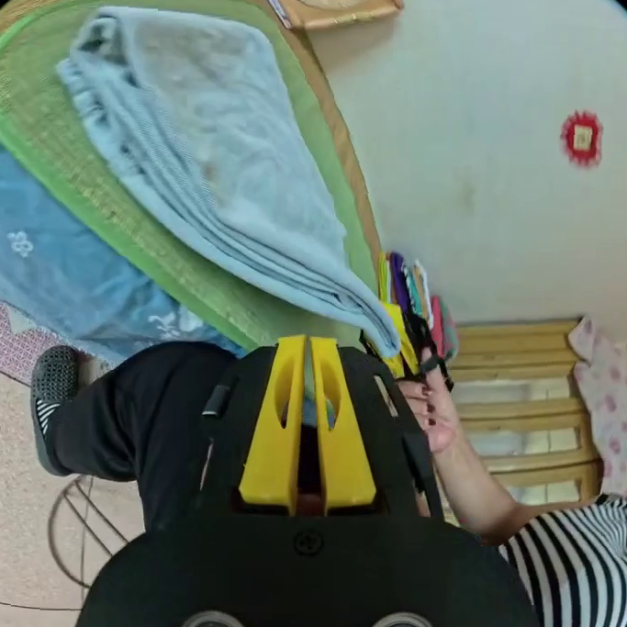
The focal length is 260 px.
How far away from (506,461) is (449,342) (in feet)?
4.08

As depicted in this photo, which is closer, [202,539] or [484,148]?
[202,539]

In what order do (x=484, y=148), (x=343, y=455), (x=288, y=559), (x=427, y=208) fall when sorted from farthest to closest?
1. (x=427, y=208)
2. (x=484, y=148)
3. (x=343, y=455)
4. (x=288, y=559)

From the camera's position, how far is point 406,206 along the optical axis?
147.2 centimetres

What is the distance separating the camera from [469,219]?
143.2 cm

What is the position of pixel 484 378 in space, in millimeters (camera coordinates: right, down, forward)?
(1625, 565, 2071)

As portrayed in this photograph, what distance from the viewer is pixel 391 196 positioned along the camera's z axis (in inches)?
56.81

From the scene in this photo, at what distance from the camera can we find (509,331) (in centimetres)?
220.3

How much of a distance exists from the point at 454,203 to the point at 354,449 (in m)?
1.70

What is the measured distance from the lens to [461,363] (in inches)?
87.83

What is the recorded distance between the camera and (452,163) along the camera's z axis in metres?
1.16

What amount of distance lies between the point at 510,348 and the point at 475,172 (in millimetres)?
1815

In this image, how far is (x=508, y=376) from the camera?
1983 millimetres

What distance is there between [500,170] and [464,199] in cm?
29.3

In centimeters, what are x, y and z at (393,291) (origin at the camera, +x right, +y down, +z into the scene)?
(52.9, -15.5, 167.3)

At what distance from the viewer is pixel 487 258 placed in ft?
5.44

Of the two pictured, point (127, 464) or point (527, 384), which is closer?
point (127, 464)

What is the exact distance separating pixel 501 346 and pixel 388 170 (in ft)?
6.62

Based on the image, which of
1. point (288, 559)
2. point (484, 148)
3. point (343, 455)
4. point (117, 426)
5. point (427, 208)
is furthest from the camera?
point (427, 208)

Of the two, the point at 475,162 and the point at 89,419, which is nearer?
the point at 89,419

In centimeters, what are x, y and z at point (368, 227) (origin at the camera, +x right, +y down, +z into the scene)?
(32.3, -51.4, 147.4)

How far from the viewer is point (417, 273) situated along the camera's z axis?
165.7 centimetres

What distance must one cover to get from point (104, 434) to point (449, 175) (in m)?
1.73
